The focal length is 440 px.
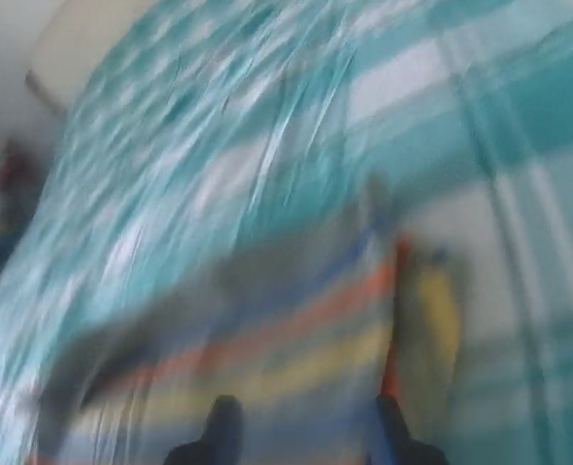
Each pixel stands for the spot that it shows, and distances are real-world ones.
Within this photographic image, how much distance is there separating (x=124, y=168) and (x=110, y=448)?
63.4 centimetres

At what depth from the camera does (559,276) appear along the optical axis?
13.3 cm

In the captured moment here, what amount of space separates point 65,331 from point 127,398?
0.745 feet

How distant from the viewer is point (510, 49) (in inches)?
8.84

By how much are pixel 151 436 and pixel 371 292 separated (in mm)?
164

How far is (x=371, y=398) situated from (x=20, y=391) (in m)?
0.529

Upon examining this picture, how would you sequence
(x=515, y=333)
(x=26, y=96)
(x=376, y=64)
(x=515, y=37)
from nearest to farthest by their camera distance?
(x=515, y=333) → (x=515, y=37) → (x=376, y=64) → (x=26, y=96)

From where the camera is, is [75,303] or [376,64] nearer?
[376,64]

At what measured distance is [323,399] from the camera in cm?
17.4

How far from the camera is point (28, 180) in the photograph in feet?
6.614

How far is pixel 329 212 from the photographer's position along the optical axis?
0.245 meters

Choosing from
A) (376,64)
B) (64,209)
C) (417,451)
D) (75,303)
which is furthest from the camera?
(64,209)

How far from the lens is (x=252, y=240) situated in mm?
279

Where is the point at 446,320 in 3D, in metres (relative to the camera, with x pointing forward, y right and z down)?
(0.150, 0.059, 0.031)

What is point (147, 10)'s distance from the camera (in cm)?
130.8

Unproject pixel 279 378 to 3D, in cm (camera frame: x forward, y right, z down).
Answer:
(19.8, -0.4, 6.8)

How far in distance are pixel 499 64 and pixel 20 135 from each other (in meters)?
2.334

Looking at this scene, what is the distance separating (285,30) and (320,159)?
43.4 cm

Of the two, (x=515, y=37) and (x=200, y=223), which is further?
(x=200, y=223)

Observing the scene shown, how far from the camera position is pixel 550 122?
0.568 feet

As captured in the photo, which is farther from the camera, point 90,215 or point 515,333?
point 90,215

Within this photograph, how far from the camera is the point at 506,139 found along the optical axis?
187 millimetres

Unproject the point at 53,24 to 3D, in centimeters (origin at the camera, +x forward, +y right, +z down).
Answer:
(143.3, -92.3, -86.8)
